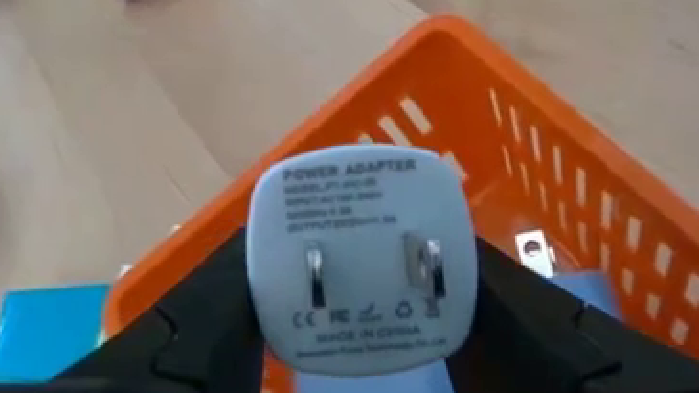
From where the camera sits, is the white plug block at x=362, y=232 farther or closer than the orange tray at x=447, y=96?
Closer

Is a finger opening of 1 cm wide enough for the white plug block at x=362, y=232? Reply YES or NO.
NO

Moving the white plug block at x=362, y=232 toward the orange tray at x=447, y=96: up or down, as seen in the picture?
Up

